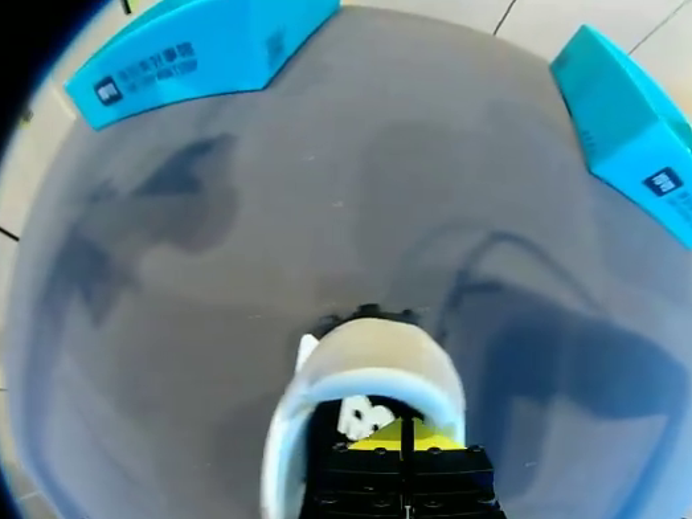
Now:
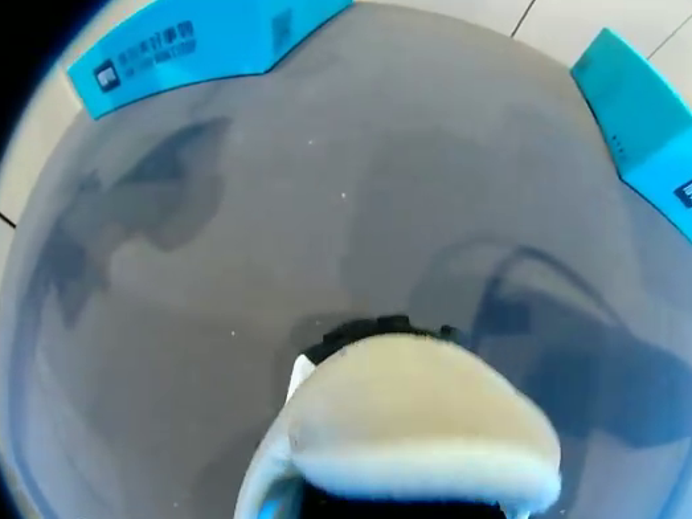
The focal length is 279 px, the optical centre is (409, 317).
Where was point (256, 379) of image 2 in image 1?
[270, 353]
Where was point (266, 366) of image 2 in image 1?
[279, 342]
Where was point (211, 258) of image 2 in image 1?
[226, 254]
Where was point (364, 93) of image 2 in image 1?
[353, 99]
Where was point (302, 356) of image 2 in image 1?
[306, 335]
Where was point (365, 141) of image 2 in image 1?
[356, 146]
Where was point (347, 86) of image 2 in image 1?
[337, 93]
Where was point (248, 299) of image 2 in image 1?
[261, 288]
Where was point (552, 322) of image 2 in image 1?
[521, 300]
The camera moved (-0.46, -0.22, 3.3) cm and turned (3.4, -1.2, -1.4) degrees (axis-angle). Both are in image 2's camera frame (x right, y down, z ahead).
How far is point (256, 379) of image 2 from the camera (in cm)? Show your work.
Match in image 1: (270, 353)
Lens distortion: too large to triangulate
Depth ≈ 13.0 cm
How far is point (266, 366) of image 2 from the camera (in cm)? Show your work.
Match in image 1: (279, 342)
Lens distortion: too large to triangulate
Depth ≈ 13.2 cm
